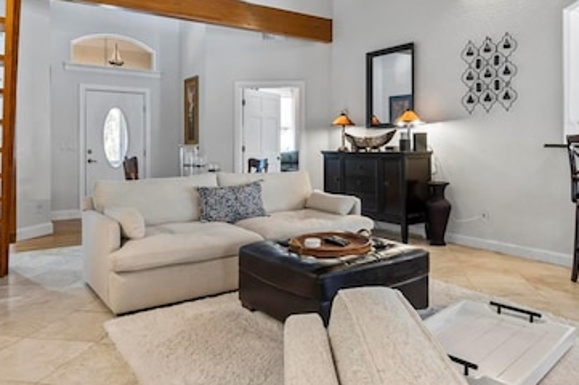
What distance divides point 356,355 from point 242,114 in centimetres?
615

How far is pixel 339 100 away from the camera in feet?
20.2

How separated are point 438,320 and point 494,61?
11.4 ft

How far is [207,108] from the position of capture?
665 centimetres

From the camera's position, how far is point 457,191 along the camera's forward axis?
4.83m

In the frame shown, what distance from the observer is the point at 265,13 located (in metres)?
5.71

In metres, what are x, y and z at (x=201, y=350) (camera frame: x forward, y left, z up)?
(2.37, 0.43, -0.76)

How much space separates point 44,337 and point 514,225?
3.85 metres

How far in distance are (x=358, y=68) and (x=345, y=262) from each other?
3923mm

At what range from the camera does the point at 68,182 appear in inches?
276

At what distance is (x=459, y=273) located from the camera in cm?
374

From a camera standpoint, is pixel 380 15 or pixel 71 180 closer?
pixel 380 15

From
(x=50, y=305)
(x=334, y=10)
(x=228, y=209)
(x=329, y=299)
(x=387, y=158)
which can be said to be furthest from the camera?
(x=334, y=10)

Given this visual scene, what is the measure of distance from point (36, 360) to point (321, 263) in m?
1.46

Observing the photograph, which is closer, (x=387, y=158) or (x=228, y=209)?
(x=228, y=209)

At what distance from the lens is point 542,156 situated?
4045 millimetres

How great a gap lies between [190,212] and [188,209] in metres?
0.03

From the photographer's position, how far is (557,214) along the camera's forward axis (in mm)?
3997

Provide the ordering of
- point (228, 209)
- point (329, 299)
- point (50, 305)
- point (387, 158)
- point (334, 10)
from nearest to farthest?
point (329, 299)
point (50, 305)
point (228, 209)
point (387, 158)
point (334, 10)

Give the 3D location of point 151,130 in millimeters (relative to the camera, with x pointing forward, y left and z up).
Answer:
(7730, 2297, 1061)

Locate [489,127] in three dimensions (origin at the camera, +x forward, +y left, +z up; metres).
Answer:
(4.44, -1.97, 0.65)

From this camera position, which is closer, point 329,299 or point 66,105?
point 329,299

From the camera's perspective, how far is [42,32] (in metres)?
5.12
